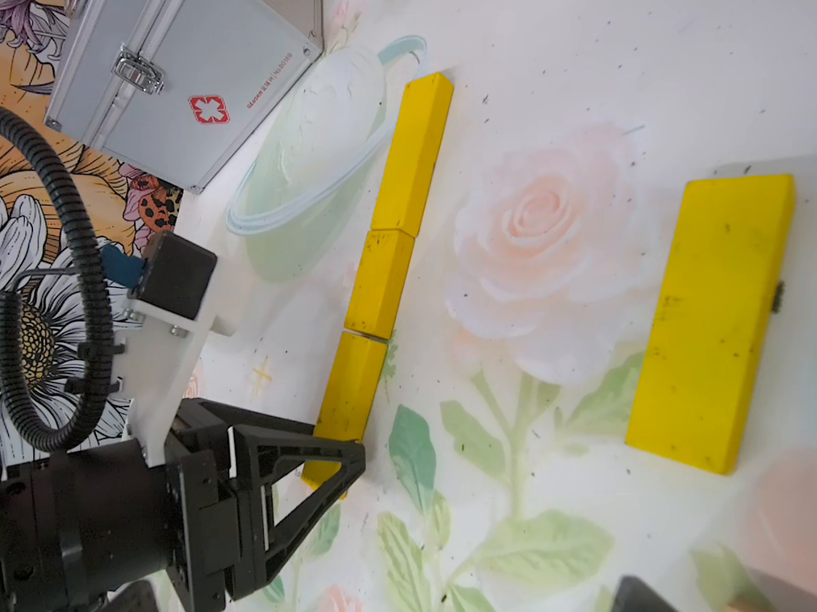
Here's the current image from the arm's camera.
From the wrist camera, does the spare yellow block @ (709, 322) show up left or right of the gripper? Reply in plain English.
Confirmed: right.
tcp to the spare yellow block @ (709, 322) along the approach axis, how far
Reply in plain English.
Roughly 7.9 centimetres.
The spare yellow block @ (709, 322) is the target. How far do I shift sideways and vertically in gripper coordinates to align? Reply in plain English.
Go 10.9 centimetres right and 2.1 centimetres up.
